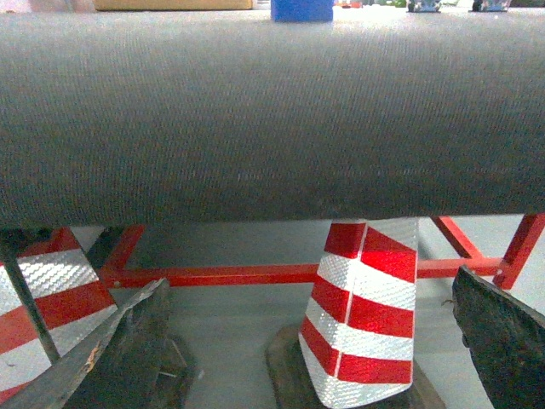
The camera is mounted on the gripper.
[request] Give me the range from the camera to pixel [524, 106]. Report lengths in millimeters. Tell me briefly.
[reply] Pixel [524, 106] appears at a camera distance of 135 mm.
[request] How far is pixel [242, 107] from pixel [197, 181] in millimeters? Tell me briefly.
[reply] In the real scene, pixel [242, 107] and pixel [197, 181] are separated by 34 mm, point to point.
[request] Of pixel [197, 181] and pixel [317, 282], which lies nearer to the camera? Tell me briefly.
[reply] Comparing pixel [197, 181] and pixel [317, 282], the smaller distance from the camera belongs to pixel [197, 181].
